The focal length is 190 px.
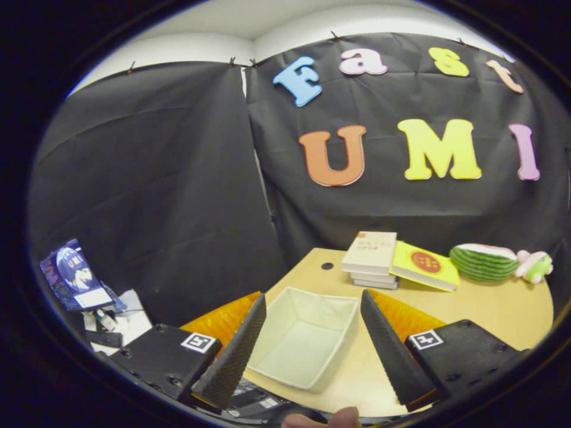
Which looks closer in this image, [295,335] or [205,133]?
[295,335]

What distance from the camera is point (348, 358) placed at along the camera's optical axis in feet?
1.064

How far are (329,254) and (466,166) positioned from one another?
0.746 meters

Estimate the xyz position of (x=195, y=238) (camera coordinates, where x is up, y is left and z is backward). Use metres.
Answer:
(-0.130, 0.439, -0.868)

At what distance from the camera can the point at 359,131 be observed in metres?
0.704

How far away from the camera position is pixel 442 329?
0.179 ft

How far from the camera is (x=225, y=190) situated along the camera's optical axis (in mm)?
943

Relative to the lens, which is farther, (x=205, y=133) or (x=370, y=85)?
(x=205, y=133)

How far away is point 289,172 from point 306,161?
0.358ft

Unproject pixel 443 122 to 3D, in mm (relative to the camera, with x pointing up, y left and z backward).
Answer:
(422, -578, -478)

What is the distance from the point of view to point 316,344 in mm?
399

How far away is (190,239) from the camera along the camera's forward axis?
0.852 metres

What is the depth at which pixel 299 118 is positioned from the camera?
855 mm

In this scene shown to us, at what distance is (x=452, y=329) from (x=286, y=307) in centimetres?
45.8

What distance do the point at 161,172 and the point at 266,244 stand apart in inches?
28.48

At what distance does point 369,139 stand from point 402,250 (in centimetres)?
51.8

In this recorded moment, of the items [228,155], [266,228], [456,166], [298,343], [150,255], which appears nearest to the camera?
[298,343]

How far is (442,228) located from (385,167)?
0.389 metres

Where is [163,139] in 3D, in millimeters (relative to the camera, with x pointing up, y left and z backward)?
(390, 572, -702)

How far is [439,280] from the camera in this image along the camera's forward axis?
1.372ft

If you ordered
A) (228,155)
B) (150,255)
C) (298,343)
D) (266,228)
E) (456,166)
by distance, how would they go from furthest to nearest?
(266,228) > (228,155) > (150,255) > (456,166) > (298,343)

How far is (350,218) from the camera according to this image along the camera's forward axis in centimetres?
87.9
